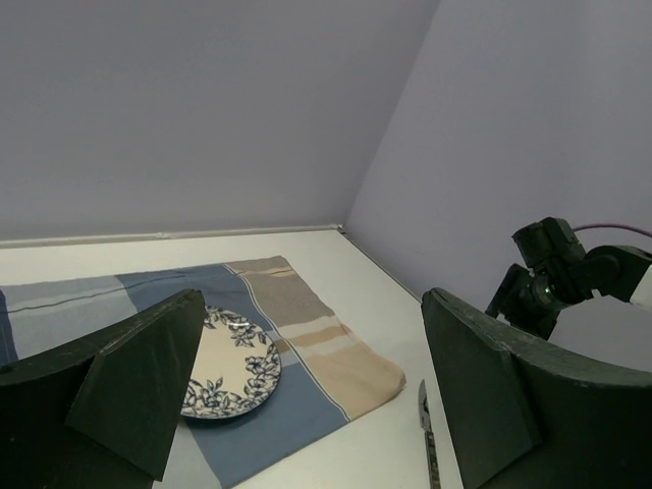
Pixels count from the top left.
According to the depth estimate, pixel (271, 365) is 61.2 cm from the camera.
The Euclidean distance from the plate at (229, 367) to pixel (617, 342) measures 71.0 cm.
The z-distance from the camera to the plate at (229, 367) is 58.8 cm.
